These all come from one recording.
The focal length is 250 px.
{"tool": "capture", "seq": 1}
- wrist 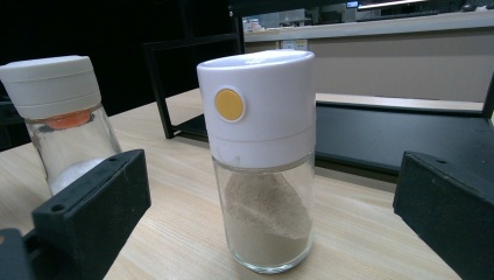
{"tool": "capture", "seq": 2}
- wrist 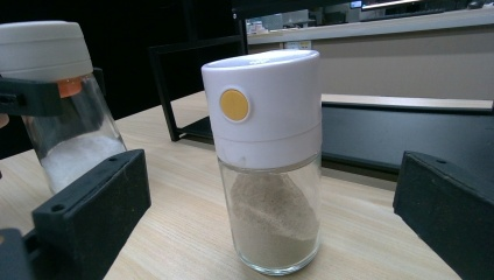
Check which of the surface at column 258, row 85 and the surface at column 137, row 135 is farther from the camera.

The surface at column 137, row 135

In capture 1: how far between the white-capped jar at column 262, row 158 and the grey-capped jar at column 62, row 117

~156 millimetres

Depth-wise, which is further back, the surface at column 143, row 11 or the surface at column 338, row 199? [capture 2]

The surface at column 143, row 11

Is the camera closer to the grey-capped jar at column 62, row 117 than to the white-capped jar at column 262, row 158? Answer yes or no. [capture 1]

No

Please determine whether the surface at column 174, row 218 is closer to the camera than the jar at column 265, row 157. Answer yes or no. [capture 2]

No

